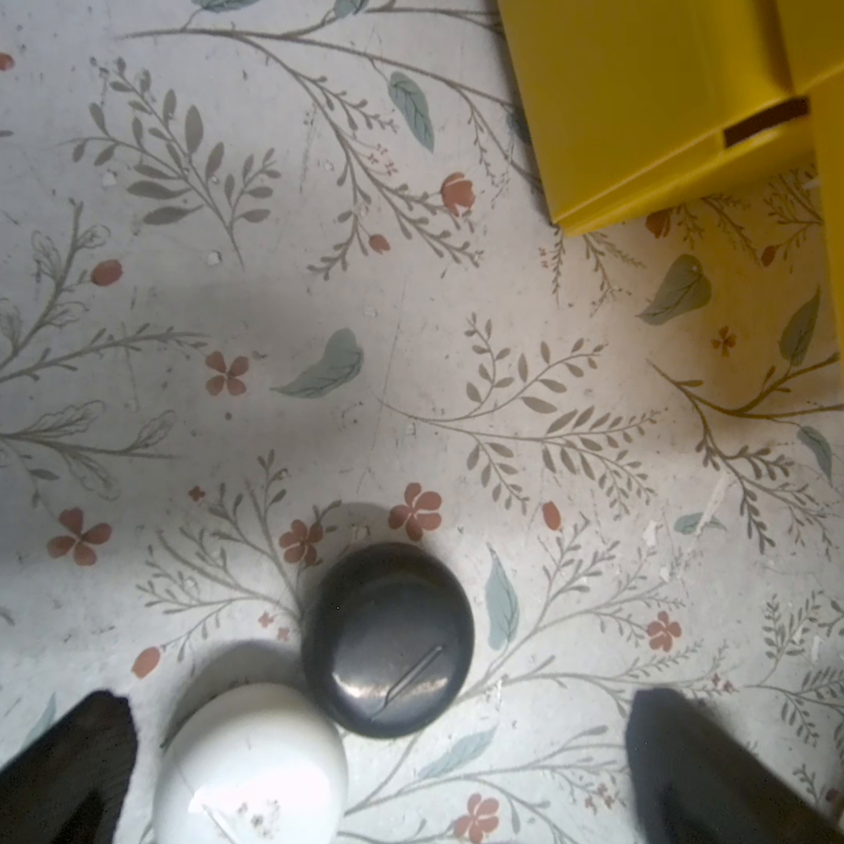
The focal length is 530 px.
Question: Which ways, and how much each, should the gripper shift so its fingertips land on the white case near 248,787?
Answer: left 3.1 centimetres / down 4.5 centimetres / forward 1.4 centimetres

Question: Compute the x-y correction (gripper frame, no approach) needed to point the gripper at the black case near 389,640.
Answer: right 0.4 centimetres / down 2.3 centimetres

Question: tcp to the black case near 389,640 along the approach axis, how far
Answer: 3.7 centimetres

